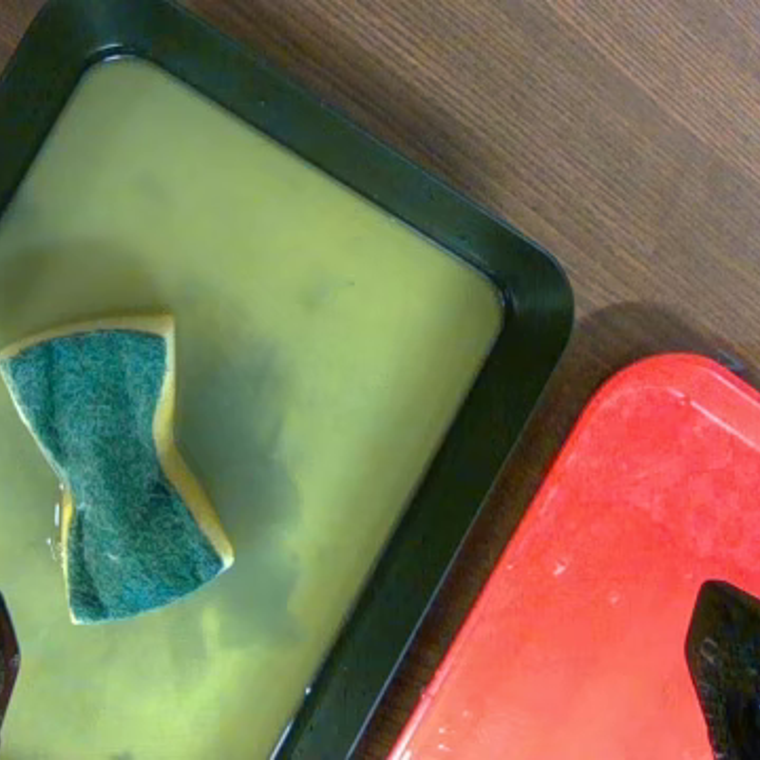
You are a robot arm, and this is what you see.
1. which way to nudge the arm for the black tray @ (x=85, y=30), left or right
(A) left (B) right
(A) left
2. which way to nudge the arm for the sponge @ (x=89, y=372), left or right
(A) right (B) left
(B) left
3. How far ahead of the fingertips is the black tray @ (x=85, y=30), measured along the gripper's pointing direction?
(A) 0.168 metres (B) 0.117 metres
(A) 0.168 metres
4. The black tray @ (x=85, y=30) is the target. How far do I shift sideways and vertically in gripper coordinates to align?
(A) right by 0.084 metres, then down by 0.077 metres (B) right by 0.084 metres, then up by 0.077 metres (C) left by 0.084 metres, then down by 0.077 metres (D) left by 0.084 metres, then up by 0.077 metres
(D) left by 0.084 metres, then up by 0.077 metres
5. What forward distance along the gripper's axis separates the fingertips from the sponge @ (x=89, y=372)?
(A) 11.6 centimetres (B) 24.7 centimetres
(A) 11.6 centimetres
